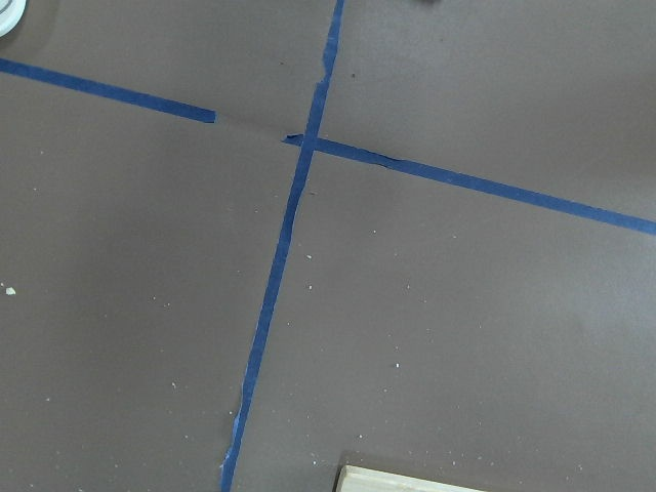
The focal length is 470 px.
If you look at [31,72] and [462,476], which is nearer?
[31,72]

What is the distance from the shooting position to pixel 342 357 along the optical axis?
0.367 meters

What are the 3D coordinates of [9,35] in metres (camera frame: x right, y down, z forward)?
(-0.234, -0.153, 0.344)

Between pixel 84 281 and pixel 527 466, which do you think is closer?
pixel 84 281

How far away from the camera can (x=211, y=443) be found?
0.362 metres

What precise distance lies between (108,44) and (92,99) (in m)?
0.042

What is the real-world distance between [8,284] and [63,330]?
52mm

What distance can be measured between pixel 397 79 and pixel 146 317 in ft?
0.860

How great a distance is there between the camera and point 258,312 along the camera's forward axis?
1.187 feet

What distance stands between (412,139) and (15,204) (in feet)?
0.983

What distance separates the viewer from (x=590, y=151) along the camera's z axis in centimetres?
37.4

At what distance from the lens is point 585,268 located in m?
0.376

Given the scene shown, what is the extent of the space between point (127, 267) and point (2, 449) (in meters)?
0.166

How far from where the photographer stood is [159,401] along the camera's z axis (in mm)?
359

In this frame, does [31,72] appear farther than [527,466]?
No

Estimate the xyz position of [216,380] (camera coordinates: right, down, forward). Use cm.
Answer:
(-8.6, 10.4, 36.1)

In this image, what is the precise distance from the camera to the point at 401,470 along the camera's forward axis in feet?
1.220

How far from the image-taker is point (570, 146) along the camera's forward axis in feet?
1.222

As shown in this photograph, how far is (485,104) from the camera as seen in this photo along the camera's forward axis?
0.367 m

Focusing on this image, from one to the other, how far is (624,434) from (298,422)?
0.867 feet

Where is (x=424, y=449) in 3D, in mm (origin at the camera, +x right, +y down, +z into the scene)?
(75, 161, 373)
